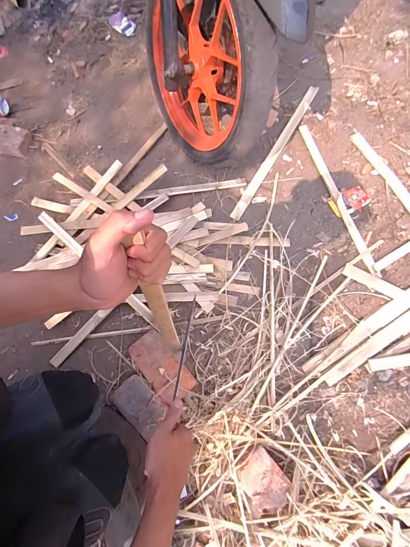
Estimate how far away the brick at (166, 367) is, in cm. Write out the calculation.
Opposite edges: (138, 339), (184, 397)
True size ≈ 18.0 cm
Size in the image = √((184 − 138)² + (397 − 339)²) = 74 px
Focal length ≈ 300 px
Depth = focal length × true size ÷ size in the image = 300 × 18.0 ÷ 74 = 73.0 cm
